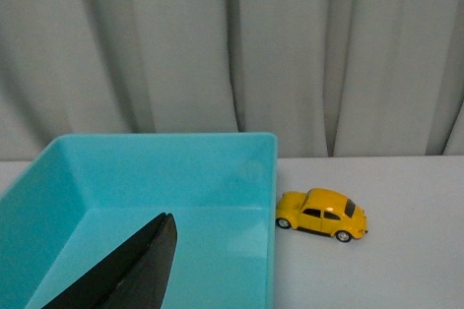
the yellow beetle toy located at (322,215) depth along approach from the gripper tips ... 24.8 cm
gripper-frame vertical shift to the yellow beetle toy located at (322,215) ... down by 22.0 cm
